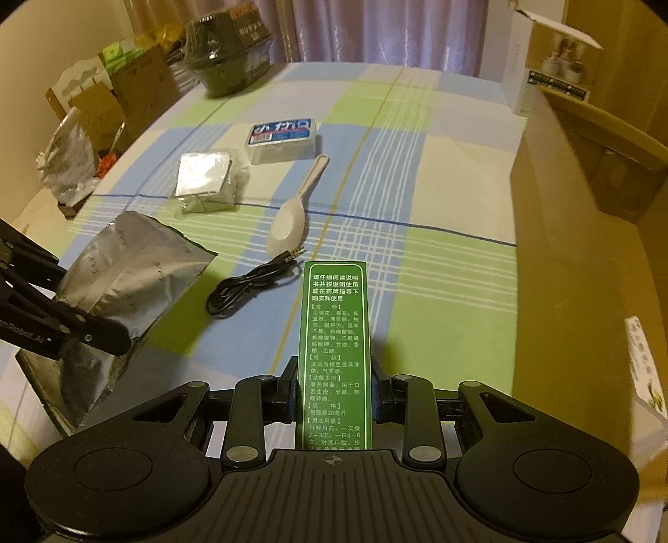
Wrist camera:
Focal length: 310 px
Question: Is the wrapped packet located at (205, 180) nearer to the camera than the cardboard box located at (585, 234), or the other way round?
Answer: The cardboard box is nearer.

